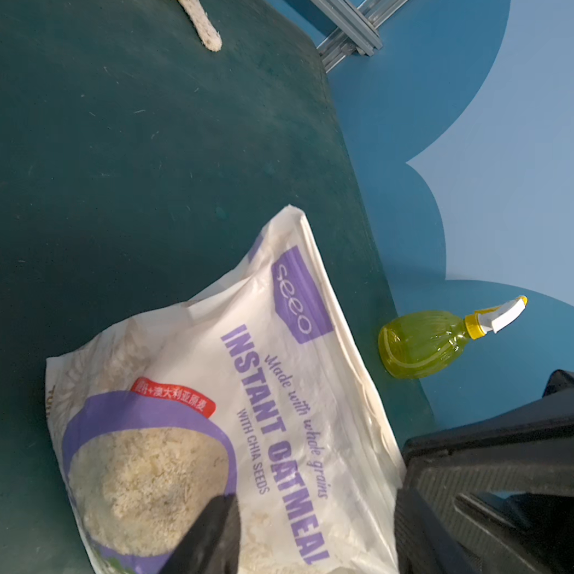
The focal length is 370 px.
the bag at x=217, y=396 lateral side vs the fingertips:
left
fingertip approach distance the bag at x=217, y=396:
5 centimetres
